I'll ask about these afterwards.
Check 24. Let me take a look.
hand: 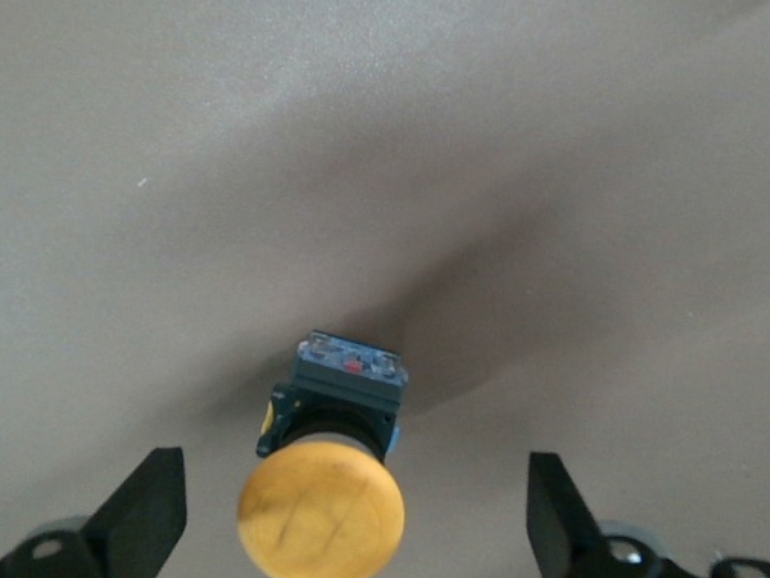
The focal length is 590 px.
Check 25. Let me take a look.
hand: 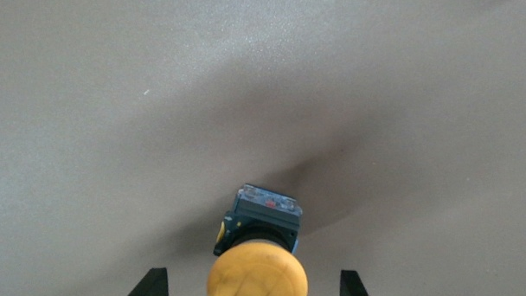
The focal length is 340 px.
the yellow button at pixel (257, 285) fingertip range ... 42 mm
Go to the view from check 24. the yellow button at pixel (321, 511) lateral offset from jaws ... left by 7 mm
